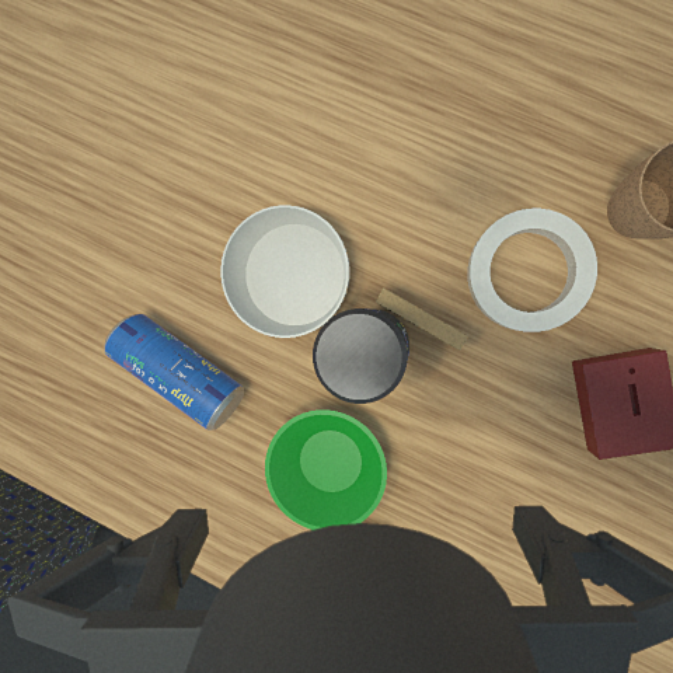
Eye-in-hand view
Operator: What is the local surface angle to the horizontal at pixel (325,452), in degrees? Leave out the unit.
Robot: 0
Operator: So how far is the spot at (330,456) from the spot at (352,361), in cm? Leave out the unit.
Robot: 15.5
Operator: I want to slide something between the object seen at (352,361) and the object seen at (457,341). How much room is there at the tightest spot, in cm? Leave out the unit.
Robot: 0.4
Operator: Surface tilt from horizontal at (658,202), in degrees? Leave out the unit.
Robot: 0
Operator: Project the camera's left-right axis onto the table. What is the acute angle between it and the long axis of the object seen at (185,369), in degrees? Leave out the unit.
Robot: 35
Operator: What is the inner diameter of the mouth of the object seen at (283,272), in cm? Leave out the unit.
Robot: 11.8
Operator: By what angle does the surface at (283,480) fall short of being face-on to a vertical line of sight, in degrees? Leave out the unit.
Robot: 51
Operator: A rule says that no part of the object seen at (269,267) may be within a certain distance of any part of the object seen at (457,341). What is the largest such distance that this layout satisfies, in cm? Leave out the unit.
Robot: 3.1
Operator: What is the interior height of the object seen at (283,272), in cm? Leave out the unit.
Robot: 3.6
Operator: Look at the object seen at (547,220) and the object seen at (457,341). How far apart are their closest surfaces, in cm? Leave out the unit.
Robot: 2.8
